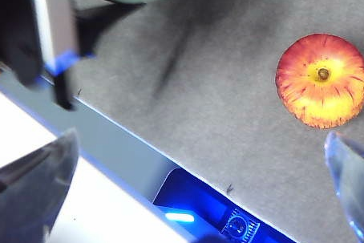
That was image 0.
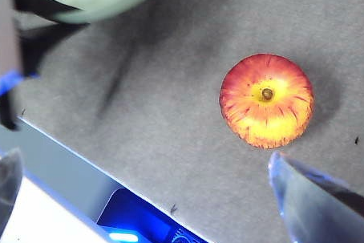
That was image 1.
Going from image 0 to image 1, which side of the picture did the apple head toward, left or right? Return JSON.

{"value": "left"}

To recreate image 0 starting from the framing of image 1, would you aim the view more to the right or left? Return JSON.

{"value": "left"}

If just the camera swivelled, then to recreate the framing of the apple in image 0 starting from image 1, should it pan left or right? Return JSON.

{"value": "left"}

